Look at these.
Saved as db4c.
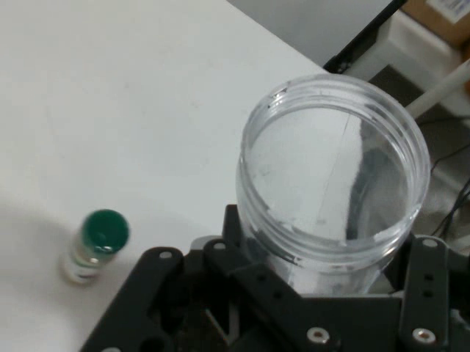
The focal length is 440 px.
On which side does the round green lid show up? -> Left.
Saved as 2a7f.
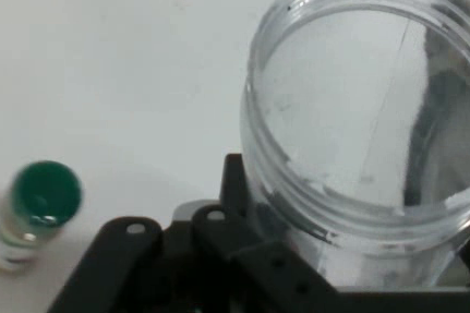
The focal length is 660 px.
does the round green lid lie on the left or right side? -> Left.
